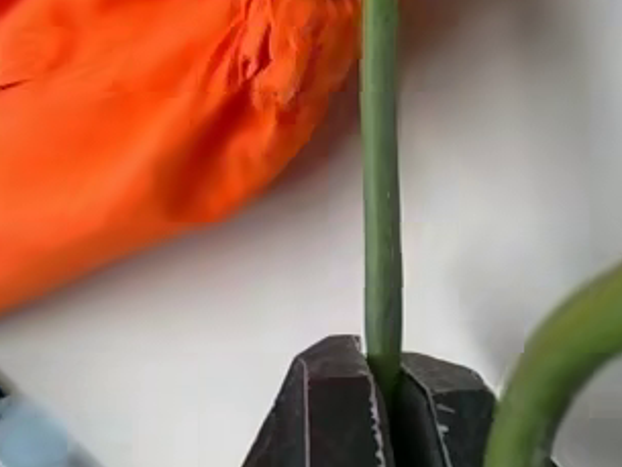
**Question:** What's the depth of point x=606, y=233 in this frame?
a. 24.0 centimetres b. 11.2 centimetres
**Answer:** b

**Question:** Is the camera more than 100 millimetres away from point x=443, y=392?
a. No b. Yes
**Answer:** a

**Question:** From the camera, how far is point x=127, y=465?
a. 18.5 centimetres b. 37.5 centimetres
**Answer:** a

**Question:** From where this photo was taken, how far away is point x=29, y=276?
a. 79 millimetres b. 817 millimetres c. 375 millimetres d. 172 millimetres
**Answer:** d

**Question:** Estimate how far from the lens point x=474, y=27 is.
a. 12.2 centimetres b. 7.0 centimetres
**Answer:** a

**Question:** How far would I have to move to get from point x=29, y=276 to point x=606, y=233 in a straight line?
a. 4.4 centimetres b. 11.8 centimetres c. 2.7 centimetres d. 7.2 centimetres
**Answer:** b

